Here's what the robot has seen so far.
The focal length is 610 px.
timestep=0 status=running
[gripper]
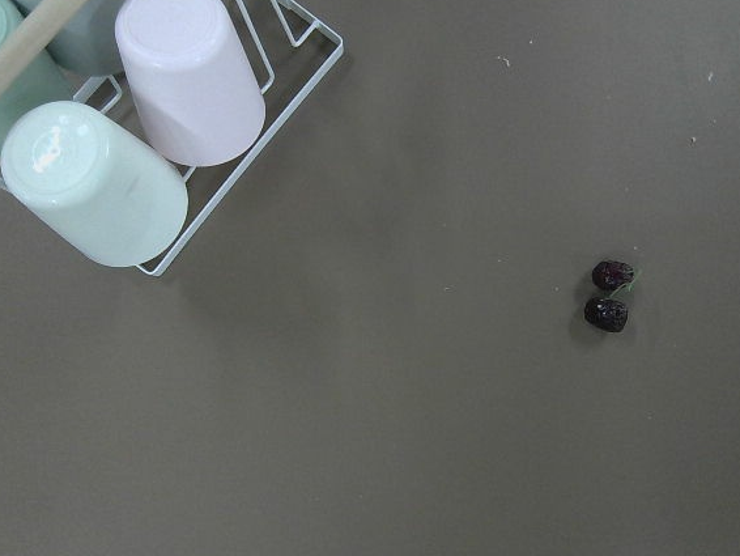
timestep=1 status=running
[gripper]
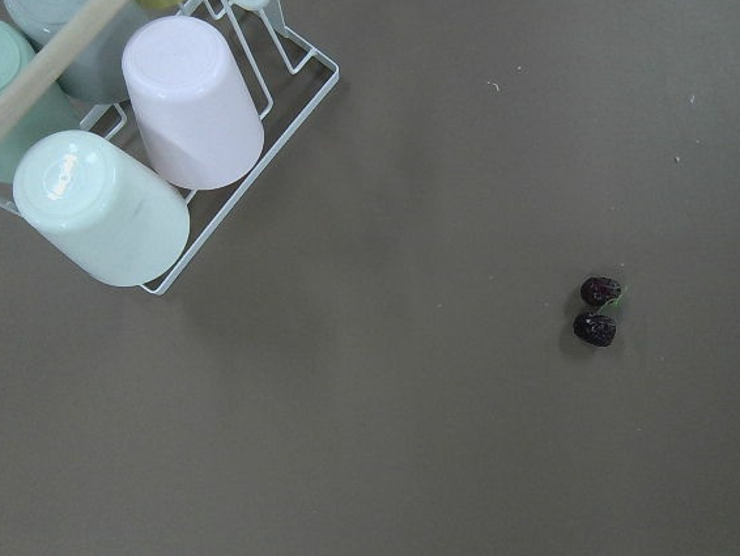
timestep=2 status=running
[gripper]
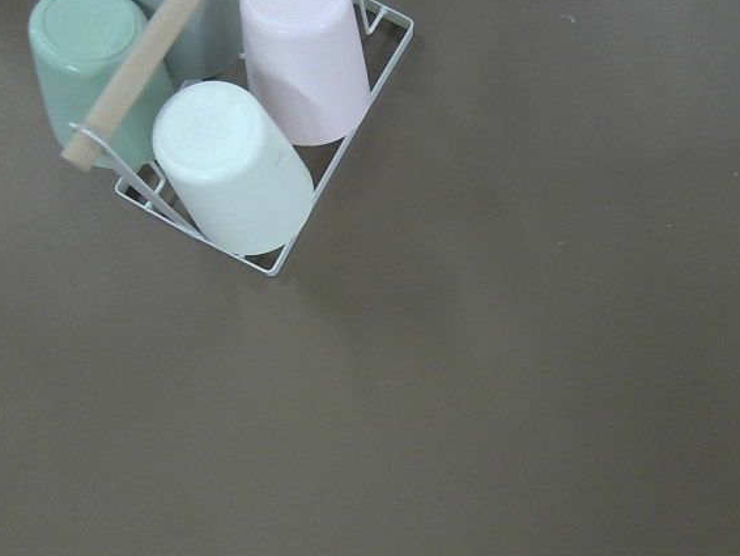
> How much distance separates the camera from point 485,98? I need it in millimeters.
About 469 mm
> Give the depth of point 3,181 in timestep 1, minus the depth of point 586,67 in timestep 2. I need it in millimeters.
-91 mm
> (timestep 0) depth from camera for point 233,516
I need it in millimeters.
About 430 mm
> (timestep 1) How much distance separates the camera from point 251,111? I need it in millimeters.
About 376 mm
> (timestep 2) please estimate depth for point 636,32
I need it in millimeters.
About 479 mm
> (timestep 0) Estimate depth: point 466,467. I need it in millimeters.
About 437 mm
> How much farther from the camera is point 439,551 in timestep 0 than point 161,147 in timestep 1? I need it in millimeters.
74 mm
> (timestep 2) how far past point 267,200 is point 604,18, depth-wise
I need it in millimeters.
About 158 mm
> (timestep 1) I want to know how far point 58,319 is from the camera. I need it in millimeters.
About 461 mm
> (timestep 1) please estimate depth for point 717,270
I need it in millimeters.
About 475 mm
